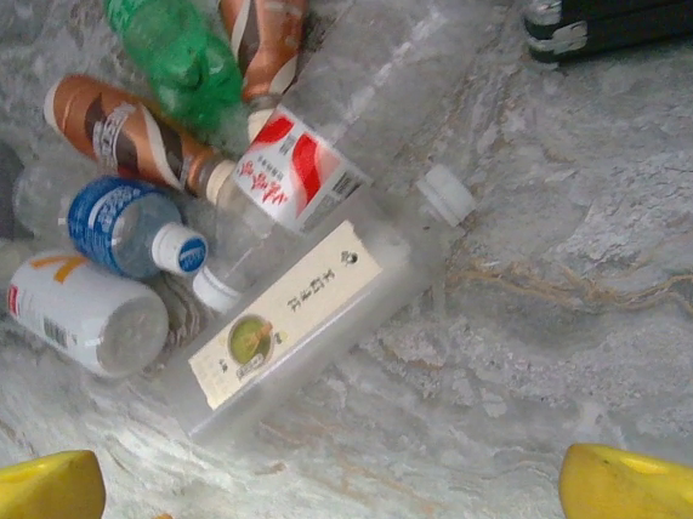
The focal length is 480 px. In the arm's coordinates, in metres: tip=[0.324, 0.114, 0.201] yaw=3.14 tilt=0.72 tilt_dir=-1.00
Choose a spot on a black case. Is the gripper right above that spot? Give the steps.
Black case: at (566, 29)
Going straight down, the gripper lands at: (476, 397)
Error right in the image: about 0.058 m
Error up in the image: about 0.167 m
Image right, in the arm's axes = (cos(yaw), sin(yaw)) = (cos(3.14), sin(3.14)) = (-1.000, 0.002)
Image up, in the arm's axes = (-sin(yaw), cos(yaw)) = (-0.002, -1.000)
Move = error right * image right + error up * image up = 0.058 * (-1.000, 0.002) + 0.167 * (-0.002, -1.000) = (-0.058, -0.167) m
Target = tip + move = (0.324, 0.114) + (-0.058, -0.167) = (0.266, -0.053) m
Length of the move = sqrt((-0.058)^2 + (-0.167)^2) = 0.177 m
Lined up (within 0.02 m)? 0.177 >= 0.02, so no
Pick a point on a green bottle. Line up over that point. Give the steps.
Green bottle: at (188, 66)
Going straight down, the gripper lands at: (476, 397)
Error right in the image: about -0.153 m
Error up in the image: about 0.209 m
Image right, in the arm's axes = (cos(yaw), sin(yaw)) = (cos(3.14), sin(3.14)) = (-1.000, 0.002)
Image up, in the arm's axes = (-sin(yaw), cos(yaw)) = (-0.002, -1.000)
Move = error right * image right + error up * image up = -0.153 * (-1.000, 0.002) + 0.209 * (-0.002, -1.000) = (0.153, -0.209) m
Target = tip + move = (0.324, 0.114) + (0.153, -0.209) = (0.477, -0.095) m
Length of the move = sqrt(0.153^2 + (-0.209)^2) = 0.259 m
Lined up before moving (within 0.02 m)? 0.259 >= 0.02, so no
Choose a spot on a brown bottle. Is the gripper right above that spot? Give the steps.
Brown bottle: at (111, 124)
Going straight down, the gripper lands at: (476, 397)
Error right in the image: about -0.215 m
Error up in the image: about 0.182 m
Image right, in the arm's axes = (cos(yaw), sin(yaw)) = (cos(3.14), sin(3.14)) = (-1.000, 0.002)
Image up, in the arm's axes = (-sin(yaw), cos(yaw)) = (-0.002, -1.000)
Move = error right * image right + error up * image up = -0.215 * (-1.000, 0.002) + 0.182 * (-0.002, -1.000) = (0.215, -0.182) m
Target = tip + move = (0.324, 0.114) + (0.215, -0.182) = (0.539, -0.068) m
Length of the move = sqrt(0.215^2 + (-0.182)^2) = 0.282 m
Lined up (within 0.02 m)? 0.282 >= 0.02, so no
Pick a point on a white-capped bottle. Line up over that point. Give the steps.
White-capped bottle: at (104, 320)
Going straight down, the gripper lands at: (476, 397)
Error right in the image: about -0.211 m
Error up in the image: about 0.050 m
Image right, in the arm's axes = (cos(yaw), sin(yaw)) = (cos(3.14), sin(3.14)) = (-1.000, 0.002)
Image up, in the arm's axes = (-sin(yaw), cos(yaw)) = (-0.002, -1.000)
Move = error right * image right + error up * image up = -0.211 * (-1.000, 0.002) + 0.050 * (-0.002, -1.000) = (0.211, -0.050) m
Target = tip + move = (0.324, 0.114) + (0.211, -0.050) = (0.535, 0.064) m
Length of the move = sqrt(0.211^2 + (-0.050)^2) = 0.217 m
Lined up before moving (within 0.02 m)? 0.217 >= 0.02, so no
